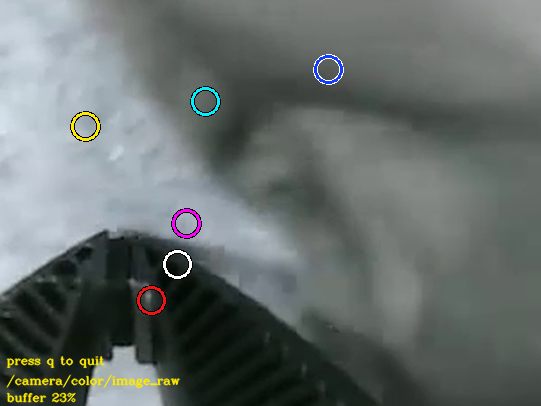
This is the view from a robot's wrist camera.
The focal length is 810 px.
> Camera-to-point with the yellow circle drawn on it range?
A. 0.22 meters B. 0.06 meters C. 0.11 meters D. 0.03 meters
C
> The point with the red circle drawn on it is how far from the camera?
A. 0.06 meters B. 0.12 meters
B
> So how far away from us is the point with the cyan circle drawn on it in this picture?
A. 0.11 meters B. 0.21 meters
A
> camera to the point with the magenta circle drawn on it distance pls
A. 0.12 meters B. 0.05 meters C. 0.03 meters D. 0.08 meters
A
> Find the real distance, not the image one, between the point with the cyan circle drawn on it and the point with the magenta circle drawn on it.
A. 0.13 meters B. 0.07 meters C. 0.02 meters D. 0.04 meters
C
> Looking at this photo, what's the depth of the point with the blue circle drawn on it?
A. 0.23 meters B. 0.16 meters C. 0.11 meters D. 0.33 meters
C
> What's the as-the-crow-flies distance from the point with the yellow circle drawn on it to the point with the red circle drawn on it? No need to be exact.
0.03 meters
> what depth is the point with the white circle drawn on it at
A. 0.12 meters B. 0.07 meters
A
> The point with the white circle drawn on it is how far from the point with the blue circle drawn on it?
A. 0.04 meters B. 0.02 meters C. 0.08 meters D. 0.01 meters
A
